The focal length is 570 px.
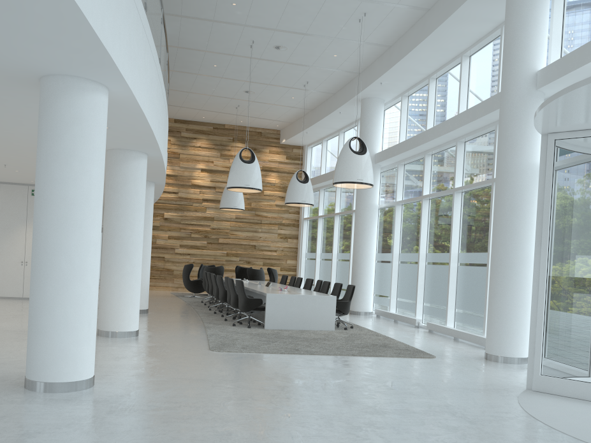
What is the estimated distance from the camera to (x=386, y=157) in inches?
608

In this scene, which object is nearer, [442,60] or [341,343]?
[341,343]

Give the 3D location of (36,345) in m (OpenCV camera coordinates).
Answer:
(-2.55, 1.22, 5.44)

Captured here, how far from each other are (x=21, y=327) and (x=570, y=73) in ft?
31.6

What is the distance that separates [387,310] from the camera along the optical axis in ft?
51.9

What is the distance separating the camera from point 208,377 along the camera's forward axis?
6.52 meters

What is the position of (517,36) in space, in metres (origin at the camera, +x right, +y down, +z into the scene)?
(3.48, -2.89, 9.17)

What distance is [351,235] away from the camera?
728 inches

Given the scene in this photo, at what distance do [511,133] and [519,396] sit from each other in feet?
14.4

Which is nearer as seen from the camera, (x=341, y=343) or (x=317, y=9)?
(x=341, y=343)

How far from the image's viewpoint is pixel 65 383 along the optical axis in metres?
5.43

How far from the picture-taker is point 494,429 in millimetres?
4960

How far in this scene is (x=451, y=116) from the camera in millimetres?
13250

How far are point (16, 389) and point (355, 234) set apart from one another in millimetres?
11713

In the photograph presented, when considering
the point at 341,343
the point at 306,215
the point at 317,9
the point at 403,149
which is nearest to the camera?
the point at 341,343

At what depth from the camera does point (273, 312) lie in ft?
37.3

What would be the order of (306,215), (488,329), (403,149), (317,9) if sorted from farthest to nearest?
(306,215), (403,149), (317,9), (488,329)

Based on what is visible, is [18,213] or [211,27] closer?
[211,27]

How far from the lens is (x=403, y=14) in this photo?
12266 mm

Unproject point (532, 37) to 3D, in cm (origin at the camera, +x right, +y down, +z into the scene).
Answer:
(368, -285, 909)

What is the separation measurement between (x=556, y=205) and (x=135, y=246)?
6.36 metres

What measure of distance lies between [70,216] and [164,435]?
2423mm

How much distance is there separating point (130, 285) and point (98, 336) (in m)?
0.99
